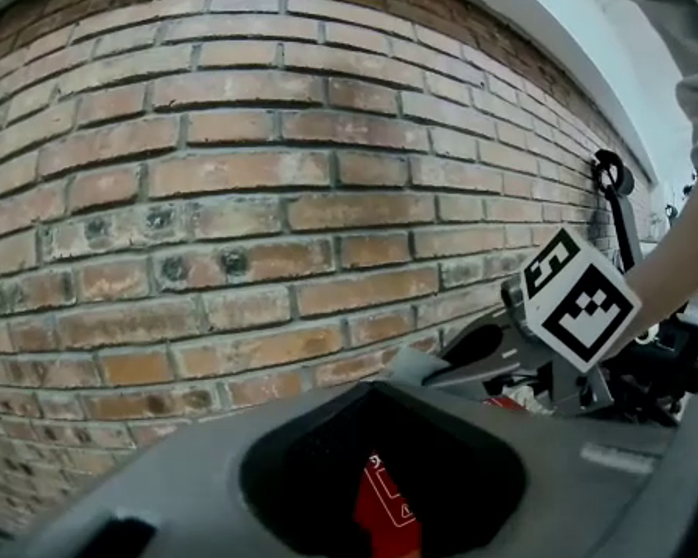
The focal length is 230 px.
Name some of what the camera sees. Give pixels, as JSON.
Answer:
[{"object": "box", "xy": [390, 521]}]

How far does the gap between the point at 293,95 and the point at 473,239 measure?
0.385 metres

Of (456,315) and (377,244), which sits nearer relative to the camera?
(377,244)

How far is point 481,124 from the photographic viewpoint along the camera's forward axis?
376 millimetres

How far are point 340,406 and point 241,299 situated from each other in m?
0.246

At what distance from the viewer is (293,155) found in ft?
0.924

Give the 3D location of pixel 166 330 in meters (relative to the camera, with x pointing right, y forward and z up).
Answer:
(-0.236, 0.260, -0.068)

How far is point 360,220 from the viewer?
32.5 centimetres

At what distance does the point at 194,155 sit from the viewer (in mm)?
242

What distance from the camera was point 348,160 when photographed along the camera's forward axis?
1.004ft

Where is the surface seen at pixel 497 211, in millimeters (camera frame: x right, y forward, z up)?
(302, 415, 138)

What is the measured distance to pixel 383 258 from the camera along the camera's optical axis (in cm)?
34.4

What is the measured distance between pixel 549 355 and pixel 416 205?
0.920 feet

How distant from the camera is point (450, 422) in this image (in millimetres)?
64

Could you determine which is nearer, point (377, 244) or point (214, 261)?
point (214, 261)

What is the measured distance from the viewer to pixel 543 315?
4.75 inches

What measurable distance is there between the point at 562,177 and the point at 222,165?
83.9 cm

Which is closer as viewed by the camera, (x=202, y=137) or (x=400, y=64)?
(x=202, y=137)
